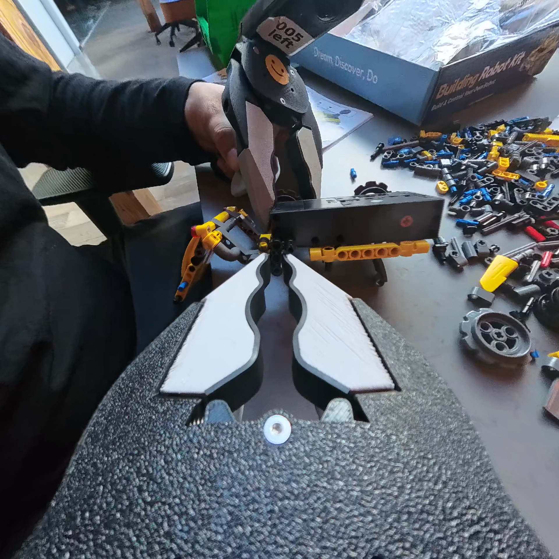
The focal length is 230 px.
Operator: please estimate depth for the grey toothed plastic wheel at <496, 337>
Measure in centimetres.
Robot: Approx. 15.3 centimetres
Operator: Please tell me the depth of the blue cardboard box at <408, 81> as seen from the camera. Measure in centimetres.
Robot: Approx. 27.6 centimetres
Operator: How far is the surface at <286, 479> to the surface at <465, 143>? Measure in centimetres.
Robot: Approx. 36.1 centimetres
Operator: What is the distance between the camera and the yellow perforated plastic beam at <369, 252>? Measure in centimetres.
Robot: Approx. 15.0 centimetres
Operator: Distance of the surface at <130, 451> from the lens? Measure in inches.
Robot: Approx. 2.0 inches
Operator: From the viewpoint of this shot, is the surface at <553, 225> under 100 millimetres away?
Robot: No
